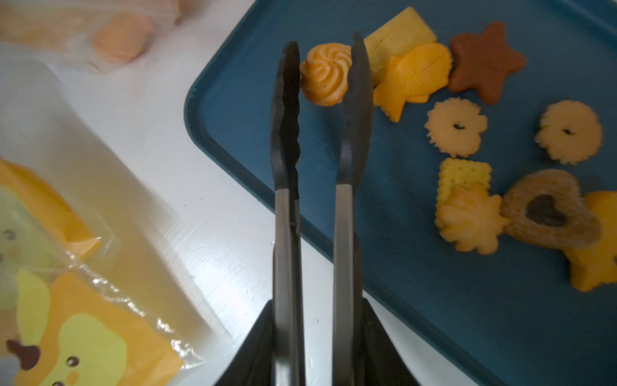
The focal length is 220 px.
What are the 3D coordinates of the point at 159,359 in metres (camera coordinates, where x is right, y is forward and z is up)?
(-0.103, 0.145, -0.106)

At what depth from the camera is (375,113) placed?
168 millimetres

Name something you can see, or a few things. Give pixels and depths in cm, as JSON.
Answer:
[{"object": "cookies", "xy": [455, 127], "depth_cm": 16.0}, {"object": "swirl cookie", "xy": [325, 73], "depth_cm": 11.5}]

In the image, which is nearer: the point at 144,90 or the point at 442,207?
the point at 442,207

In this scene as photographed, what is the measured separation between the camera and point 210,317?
0.164m

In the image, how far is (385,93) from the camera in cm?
15.8

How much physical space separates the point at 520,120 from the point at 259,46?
21.2cm

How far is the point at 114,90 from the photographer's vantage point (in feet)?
0.599

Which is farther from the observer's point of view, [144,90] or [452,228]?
[144,90]

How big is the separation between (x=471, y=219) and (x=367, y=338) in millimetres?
113

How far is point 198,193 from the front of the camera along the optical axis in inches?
6.79

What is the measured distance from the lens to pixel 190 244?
169mm

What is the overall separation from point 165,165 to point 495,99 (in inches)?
10.04

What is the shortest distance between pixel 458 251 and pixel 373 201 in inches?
2.75

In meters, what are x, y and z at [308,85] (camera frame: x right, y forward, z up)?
(-0.002, 0.118, 0.053)

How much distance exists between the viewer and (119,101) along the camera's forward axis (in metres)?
0.182

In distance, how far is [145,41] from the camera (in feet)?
0.596
